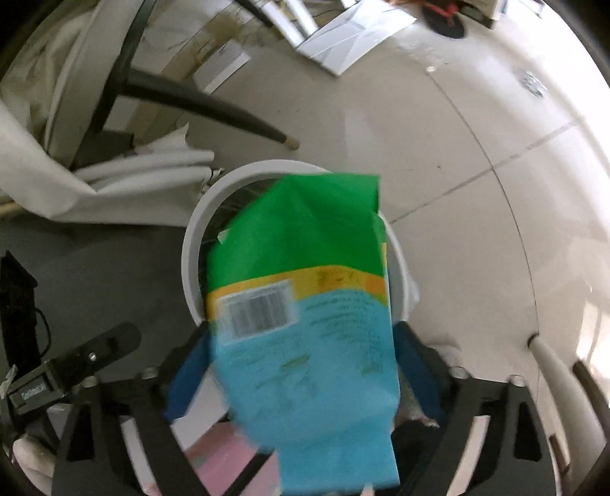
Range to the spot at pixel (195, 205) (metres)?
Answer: 0.448
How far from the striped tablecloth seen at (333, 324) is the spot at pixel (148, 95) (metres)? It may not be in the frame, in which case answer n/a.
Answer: n/a
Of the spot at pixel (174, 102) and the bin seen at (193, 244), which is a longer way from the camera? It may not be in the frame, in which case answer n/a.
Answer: bin seen at (193, 244)
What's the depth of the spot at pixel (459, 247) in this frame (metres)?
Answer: 0.356
